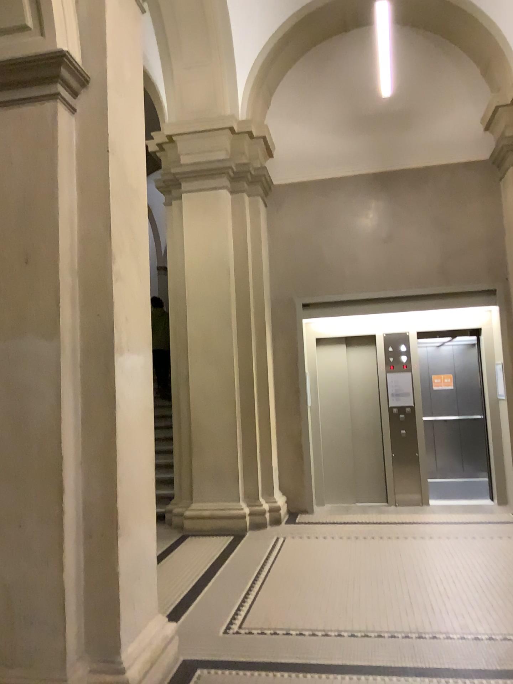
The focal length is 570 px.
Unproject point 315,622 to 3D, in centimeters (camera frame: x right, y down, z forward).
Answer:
(39, 185, 365)

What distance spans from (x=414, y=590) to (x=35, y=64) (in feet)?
13.5

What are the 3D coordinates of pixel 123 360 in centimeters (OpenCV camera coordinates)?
(-70, 14, 300)

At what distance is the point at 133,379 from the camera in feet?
10.2

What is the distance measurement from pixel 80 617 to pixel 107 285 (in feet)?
5.32

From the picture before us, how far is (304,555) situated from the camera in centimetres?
497

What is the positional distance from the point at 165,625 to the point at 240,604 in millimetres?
841

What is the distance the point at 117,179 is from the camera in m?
3.07

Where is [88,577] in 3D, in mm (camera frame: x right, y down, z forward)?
(-815, 1183, 2766)

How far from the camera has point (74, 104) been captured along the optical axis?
2.87 m

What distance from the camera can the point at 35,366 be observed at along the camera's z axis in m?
2.74

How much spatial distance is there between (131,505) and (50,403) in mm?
728

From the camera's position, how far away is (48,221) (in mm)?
2820

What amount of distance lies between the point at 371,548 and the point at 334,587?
86 centimetres

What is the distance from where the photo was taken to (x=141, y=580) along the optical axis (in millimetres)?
3010

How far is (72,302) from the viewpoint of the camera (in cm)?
279

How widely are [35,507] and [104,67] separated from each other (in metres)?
2.32

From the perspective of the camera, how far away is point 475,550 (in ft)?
15.4
